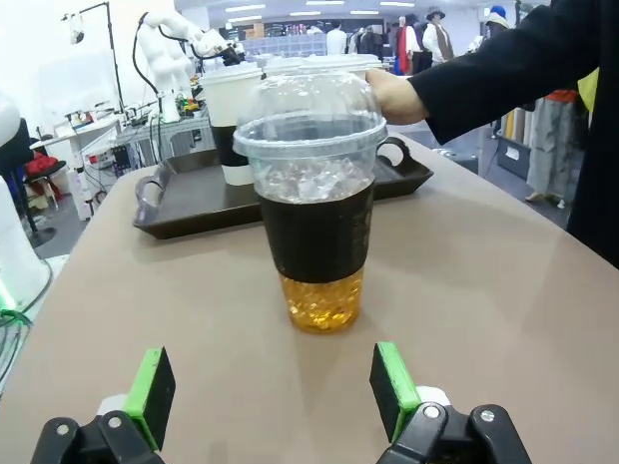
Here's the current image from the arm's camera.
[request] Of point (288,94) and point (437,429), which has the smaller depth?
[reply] point (437,429)
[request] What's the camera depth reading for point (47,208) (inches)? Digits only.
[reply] 119.8
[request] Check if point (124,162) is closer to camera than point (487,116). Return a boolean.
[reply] false
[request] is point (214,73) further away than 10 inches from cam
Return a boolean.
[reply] true
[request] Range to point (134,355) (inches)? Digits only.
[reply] 9.8
